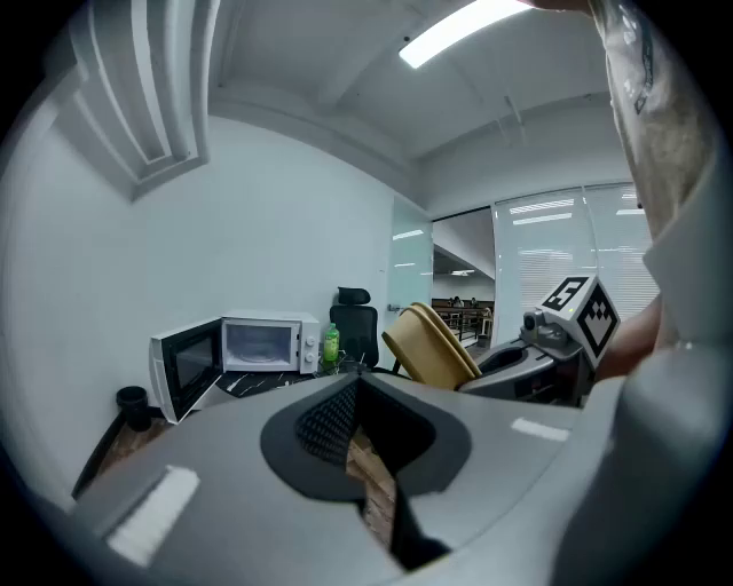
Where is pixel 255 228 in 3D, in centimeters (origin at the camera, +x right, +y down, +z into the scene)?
(-82.5, -47.5, 115.1)

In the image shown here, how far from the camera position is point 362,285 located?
5.828 ft

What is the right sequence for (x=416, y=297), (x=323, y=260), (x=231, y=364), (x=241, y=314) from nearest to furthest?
1. (x=231, y=364)
2. (x=241, y=314)
3. (x=323, y=260)
4. (x=416, y=297)

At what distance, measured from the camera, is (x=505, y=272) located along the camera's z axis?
1.681 metres

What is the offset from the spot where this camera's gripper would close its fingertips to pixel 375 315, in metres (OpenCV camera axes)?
(0.096, 0.188, 1.547)

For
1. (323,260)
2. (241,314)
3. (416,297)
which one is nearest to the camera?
(241,314)

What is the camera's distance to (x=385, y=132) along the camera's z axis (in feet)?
6.981

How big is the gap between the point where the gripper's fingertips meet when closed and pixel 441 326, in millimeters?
106

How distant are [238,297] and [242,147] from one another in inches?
49.19

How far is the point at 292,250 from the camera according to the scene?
1338mm

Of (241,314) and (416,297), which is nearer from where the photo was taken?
(241,314)

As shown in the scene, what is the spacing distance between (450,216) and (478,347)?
3.488m

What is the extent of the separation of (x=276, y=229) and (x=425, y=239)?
195.9cm

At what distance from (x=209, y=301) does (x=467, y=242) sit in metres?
4.791

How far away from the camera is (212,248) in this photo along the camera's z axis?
3.156 feet

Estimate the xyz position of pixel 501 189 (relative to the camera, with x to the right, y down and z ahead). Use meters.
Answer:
(1.776, -1.318, 1.708)

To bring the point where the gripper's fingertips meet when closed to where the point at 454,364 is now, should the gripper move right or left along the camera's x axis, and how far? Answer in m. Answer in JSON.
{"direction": "right", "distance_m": 0.089}

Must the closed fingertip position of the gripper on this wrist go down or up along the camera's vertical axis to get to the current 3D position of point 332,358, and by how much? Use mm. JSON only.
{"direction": "down", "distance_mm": 345}

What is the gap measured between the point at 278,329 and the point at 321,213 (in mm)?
1124

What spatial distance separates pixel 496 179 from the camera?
1743 mm

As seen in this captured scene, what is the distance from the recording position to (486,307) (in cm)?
493.9

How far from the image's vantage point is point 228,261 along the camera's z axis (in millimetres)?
1040

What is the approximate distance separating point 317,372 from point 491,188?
9.204 ft

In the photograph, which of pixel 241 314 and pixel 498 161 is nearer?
pixel 241 314

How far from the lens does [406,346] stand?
0.614 feet

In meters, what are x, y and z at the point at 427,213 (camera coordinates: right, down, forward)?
(0.981, -1.197, 2.460)

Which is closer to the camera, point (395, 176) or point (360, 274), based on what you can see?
point (360, 274)
